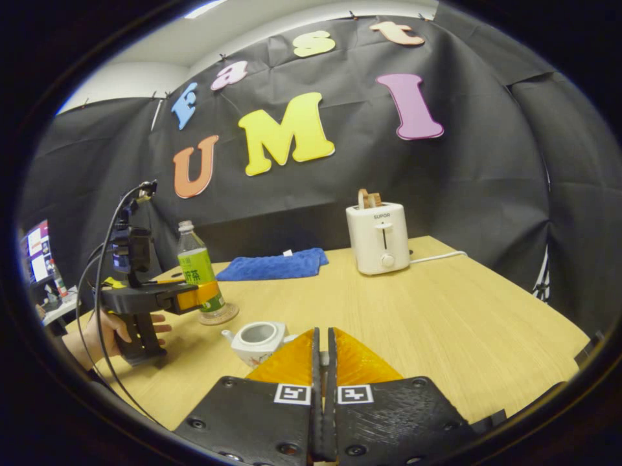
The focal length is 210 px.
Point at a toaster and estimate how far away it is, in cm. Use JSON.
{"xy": [378, 235], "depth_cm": 45.0}
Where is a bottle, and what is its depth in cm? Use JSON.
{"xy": [194, 257], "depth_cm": 31.9}
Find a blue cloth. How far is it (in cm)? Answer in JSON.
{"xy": [275, 267], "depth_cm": 63.0}
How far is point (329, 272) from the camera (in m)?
0.559
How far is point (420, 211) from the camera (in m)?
0.650
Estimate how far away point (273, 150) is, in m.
0.692
